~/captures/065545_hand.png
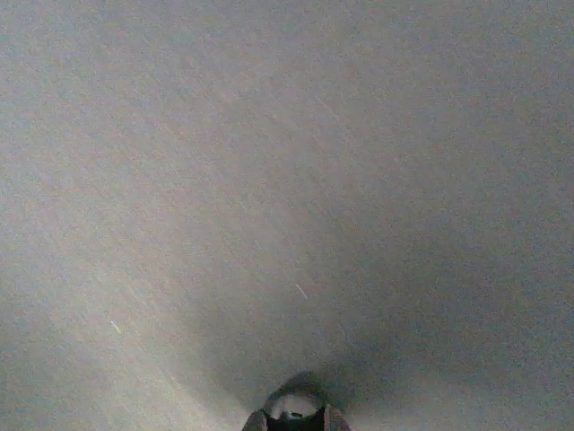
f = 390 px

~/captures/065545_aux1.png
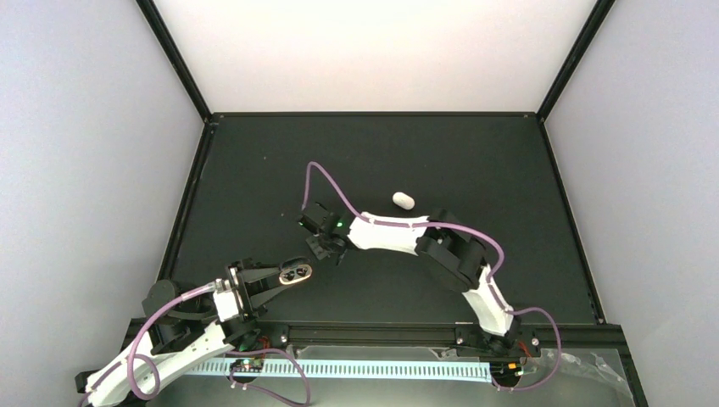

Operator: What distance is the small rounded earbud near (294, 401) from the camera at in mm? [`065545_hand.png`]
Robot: 108 mm
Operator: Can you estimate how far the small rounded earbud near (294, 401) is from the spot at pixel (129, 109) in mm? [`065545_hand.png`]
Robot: 99 mm
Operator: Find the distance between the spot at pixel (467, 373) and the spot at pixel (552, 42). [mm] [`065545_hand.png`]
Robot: 96 mm
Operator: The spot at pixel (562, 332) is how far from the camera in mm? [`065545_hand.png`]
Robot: 105 mm
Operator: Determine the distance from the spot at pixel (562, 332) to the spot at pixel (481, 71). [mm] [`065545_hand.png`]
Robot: 76 mm
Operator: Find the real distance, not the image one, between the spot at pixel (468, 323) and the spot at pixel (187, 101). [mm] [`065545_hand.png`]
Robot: 104 mm
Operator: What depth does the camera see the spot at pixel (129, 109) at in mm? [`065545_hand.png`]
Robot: 119 mm
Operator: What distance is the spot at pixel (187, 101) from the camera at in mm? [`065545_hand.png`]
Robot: 117 mm
